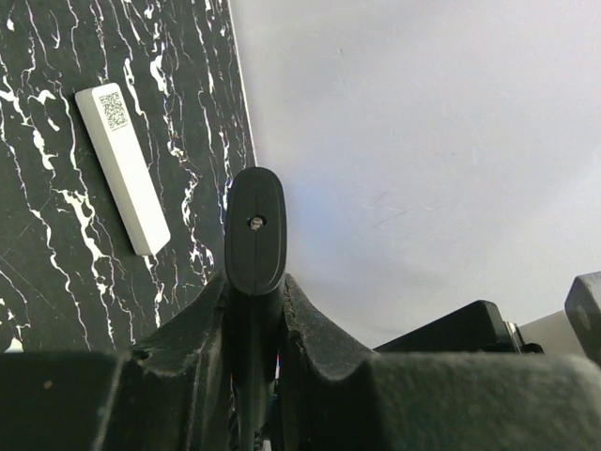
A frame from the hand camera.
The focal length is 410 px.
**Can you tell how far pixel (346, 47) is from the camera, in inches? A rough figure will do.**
26 in or so.

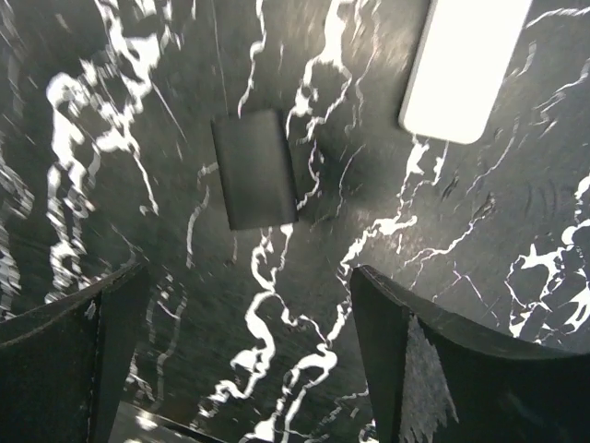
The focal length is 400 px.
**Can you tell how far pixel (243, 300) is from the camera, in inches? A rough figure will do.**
10 in or so.

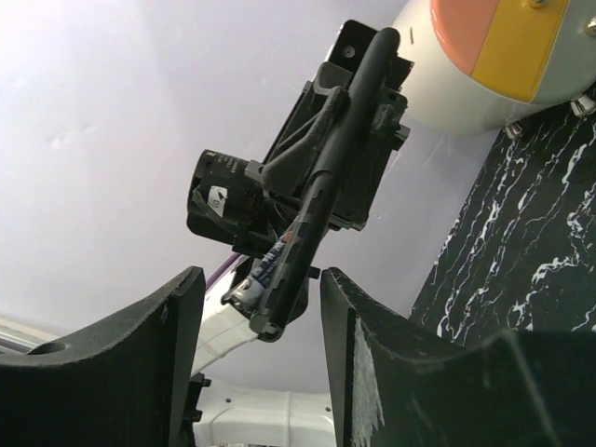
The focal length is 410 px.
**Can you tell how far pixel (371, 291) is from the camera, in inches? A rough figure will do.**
31 in or so.

